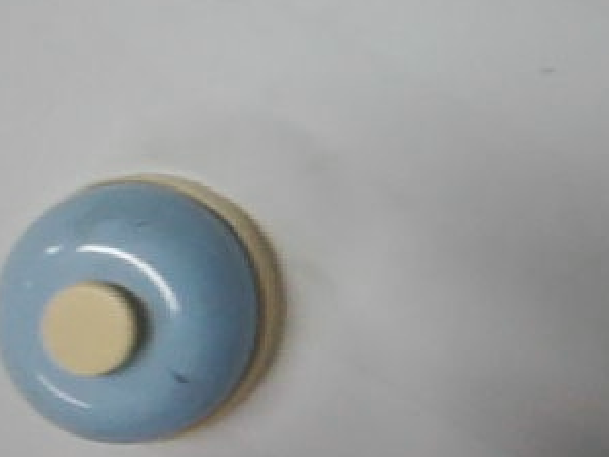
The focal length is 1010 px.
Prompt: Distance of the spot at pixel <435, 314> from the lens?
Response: around 239 millimetres

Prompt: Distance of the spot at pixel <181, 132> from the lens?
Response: around 245 millimetres

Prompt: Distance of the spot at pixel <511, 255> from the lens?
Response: around 236 millimetres

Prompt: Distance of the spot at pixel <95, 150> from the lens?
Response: around 248 millimetres

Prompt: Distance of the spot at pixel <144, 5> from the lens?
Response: around 245 millimetres

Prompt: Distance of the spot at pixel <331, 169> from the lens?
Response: around 240 millimetres

